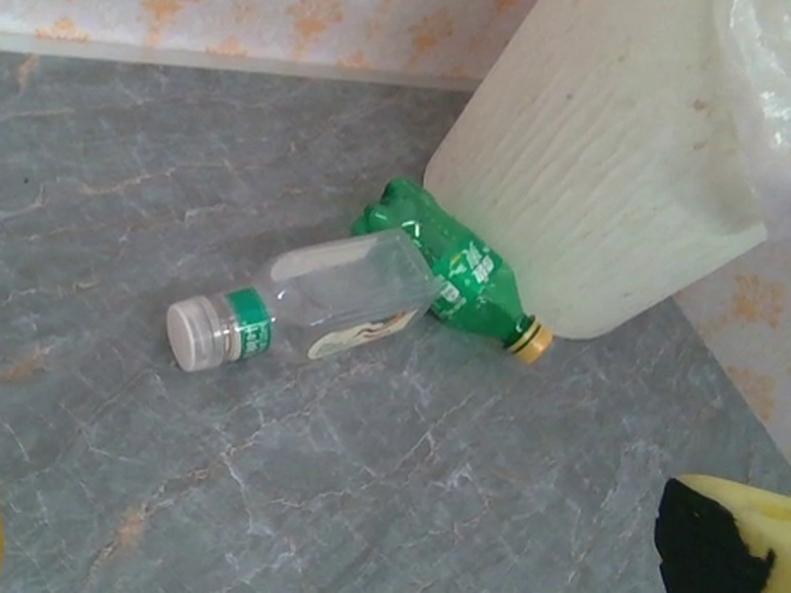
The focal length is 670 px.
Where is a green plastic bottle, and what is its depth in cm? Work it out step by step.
Pixel: (453, 272)
Endpoints: (374, 203), (541, 353)
Span in the image = √((541 − 374)² + (353 − 203)²) = 224 px
True span ≈ 15.7 cm
Distance from the camera = focal length × true span / span in the image = 670 × 15.7 / 224 = 47.0 cm
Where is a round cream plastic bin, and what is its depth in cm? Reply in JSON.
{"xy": [597, 144], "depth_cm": 42.2}
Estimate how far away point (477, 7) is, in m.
0.69
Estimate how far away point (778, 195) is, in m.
0.36
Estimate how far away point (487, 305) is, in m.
0.46
